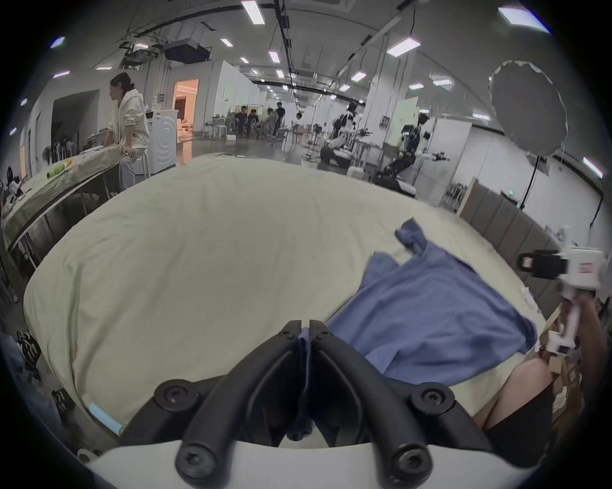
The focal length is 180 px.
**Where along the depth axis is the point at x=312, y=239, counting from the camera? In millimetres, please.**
377

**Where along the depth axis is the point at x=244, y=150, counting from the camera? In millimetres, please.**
3725

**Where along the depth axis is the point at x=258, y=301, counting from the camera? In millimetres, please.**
230

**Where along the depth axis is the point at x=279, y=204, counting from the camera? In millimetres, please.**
486

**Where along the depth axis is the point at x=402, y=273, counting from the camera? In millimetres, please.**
331

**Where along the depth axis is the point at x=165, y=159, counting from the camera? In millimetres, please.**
1789

